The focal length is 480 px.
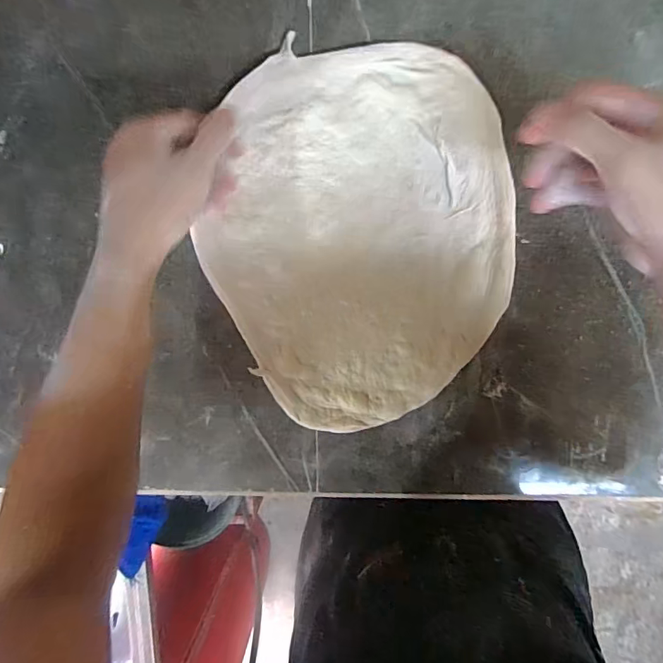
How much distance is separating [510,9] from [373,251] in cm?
23.9

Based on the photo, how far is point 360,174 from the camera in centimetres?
45.3

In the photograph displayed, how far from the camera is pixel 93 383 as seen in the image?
1.130 feet

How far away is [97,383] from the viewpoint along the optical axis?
1.135ft

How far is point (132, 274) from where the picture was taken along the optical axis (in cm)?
34.6

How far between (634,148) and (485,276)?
187 mm

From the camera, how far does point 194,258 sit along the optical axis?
47.3cm

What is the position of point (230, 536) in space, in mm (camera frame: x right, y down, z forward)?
(-263, 535, 1231)

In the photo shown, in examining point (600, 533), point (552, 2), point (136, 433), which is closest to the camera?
point (136, 433)

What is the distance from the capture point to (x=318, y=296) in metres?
0.476

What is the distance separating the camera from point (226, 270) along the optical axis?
18.38 inches

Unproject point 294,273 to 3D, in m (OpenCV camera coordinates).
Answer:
(-0.036, -0.056, 0.472)

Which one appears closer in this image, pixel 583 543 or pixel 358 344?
pixel 358 344

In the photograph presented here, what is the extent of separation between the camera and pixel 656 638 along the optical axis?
56.80 inches

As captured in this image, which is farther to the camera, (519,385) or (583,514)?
(583,514)

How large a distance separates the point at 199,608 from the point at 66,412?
0.852 meters

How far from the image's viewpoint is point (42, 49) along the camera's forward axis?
0.467 m

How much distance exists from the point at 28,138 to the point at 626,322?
604 millimetres

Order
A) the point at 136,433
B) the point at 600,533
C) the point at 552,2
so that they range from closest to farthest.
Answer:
1. the point at 136,433
2. the point at 552,2
3. the point at 600,533

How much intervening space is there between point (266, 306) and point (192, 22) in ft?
0.891

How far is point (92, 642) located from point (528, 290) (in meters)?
0.462

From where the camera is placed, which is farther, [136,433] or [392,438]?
[392,438]

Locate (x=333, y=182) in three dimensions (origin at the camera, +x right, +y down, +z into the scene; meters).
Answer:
(0.002, -0.138, 0.456)
